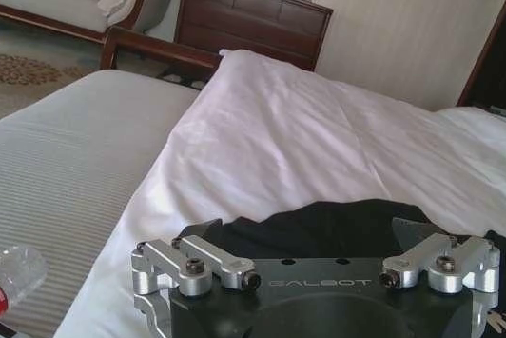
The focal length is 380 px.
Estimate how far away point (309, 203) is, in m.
0.593
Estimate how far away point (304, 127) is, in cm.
92.9
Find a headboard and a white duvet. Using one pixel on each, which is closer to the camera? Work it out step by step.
Headboard: pixel (227, 11), depth ≈ 290.5 cm
White duvet: pixel (274, 139), depth ≈ 78.8 cm
Depths: 78.8 < 290.5
Closer: white duvet
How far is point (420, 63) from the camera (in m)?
3.596
